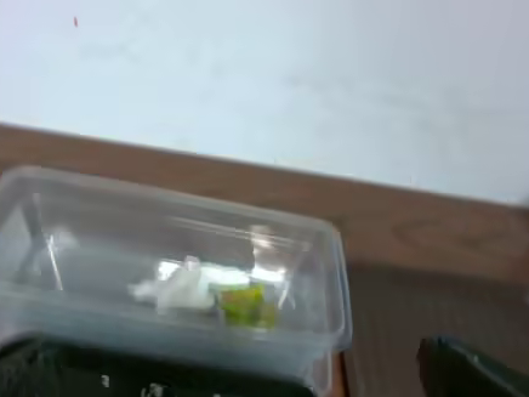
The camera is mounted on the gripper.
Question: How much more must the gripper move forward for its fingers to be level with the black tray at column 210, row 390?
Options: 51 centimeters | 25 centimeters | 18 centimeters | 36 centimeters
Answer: 18 centimeters

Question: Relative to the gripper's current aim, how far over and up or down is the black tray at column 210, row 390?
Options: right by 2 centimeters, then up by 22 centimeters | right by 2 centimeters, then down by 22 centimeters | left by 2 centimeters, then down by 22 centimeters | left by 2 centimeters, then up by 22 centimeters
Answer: left by 2 centimeters, then down by 22 centimeters

